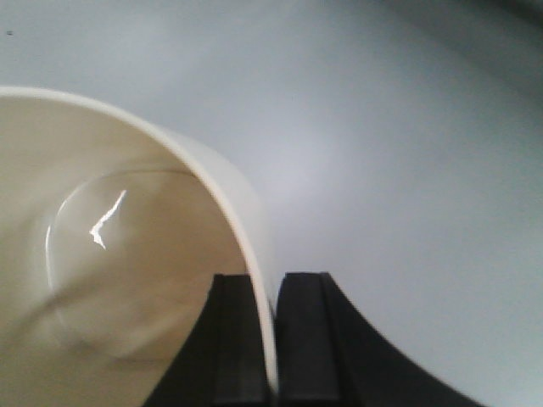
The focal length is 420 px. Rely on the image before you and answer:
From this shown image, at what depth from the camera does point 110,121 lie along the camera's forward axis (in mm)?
157

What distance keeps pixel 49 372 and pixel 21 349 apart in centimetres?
1.4

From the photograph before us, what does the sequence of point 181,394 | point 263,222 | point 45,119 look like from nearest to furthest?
1. point 181,394
2. point 45,119
3. point 263,222

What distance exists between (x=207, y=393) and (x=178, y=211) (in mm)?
122

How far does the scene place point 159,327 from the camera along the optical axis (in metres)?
0.182

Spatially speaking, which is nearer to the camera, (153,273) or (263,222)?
(153,273)

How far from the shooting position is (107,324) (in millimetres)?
180

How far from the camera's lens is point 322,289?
0.342 feet

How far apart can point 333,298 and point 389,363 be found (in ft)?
0.085

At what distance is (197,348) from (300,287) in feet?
0.100

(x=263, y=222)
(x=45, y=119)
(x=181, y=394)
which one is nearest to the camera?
(x=181, y=394)

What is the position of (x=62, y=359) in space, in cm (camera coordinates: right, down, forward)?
(-8.5, 6.9, 17.3)

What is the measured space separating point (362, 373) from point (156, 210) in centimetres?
13.3

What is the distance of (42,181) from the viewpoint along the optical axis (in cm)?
17.0

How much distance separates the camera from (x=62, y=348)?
176 mm

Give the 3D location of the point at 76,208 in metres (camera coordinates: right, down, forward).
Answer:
(-0.084, 0.008, 0.182)

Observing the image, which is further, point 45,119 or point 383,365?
point 45,119

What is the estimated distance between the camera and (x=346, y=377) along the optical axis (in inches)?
2.92

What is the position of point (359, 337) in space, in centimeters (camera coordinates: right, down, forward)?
(1.8, 3.0, 8.6)

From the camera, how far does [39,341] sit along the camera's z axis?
0.172 metres

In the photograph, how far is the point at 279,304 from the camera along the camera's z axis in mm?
101

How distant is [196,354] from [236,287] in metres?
0.025

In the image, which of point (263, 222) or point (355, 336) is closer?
point (355, 336)
